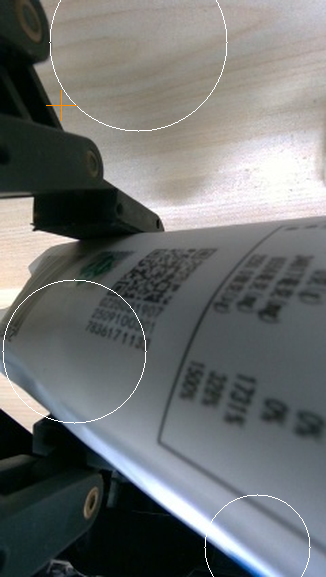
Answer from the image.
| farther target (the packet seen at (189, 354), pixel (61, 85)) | Pixel (61, 85) |
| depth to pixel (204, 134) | 6 in |
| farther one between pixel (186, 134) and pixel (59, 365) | Pixel (186, 134) |
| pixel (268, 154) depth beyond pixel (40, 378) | 3 in |
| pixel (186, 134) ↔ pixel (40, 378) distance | 5 in |
